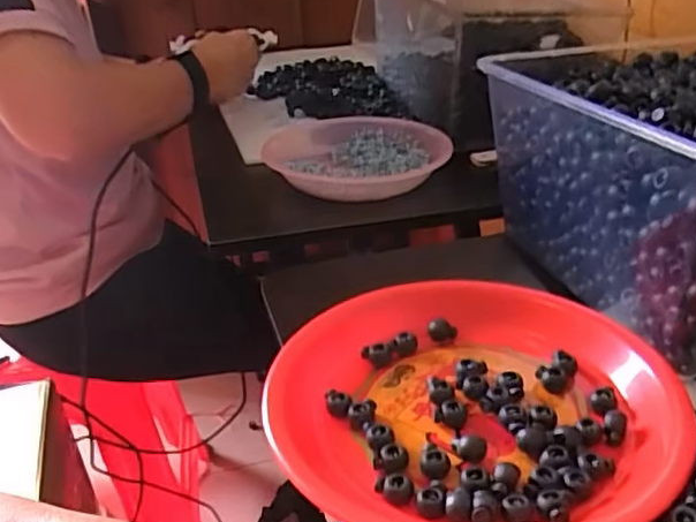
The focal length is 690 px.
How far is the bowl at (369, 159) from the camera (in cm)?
74.0
